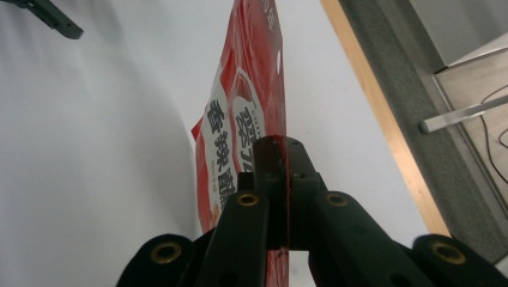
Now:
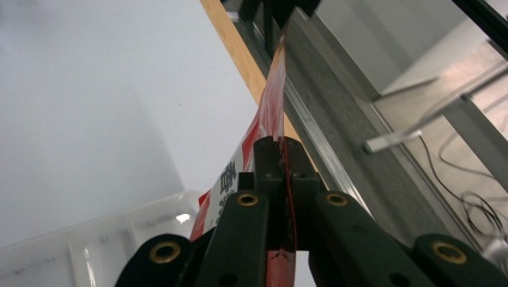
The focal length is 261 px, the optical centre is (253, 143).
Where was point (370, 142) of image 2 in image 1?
[428, 121]
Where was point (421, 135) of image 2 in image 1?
[482, 114]
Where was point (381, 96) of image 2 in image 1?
[447, 68]
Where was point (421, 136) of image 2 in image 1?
[482, 116]
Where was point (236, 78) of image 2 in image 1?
[359, 94]
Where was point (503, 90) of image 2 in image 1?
out of view
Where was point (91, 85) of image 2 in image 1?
hidden
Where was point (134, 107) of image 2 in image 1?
hidden
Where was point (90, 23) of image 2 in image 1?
[207, 27]
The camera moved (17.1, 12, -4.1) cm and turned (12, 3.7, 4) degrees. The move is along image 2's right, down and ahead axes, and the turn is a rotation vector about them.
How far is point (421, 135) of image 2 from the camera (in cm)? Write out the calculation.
Match in image 1: (482, 114)
Lens distortion: small
Without the rotation = (482, 114) rotated by (-12, -3.7, -4) degrees = (452, 154)
Parallax in x = 452 - 421 = 31 px
Pixels from centre = 452 - 253 = 199 px
Depth = (focal length * move right - pixels from centre * move ahead) / parallax = (261 * 17.1 - 199 * (-4.1)) / 31 = (4463.1 - (-815.9)) / 31 = 5279 / 31 = 170.3 cm
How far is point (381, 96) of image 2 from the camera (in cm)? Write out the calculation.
Match in image 1: (447, 68)
Lens distortion: small
Without the rotation = (447, 68) rotated by (-12, -3.7, -4) degrees = (412, 115)
Parallax in x = 412 - 381 = 31 px
Pixels from centre = 412 - 253 = 159 px
Depth = (focal length * move right - pixels from centre * move ahead) / parallax = (261 * 17.1 - 159 * (-4.1)) / 31 = (4463.1 - (-651.9)) / 31 = 5115 / 31 = 165.0 cm
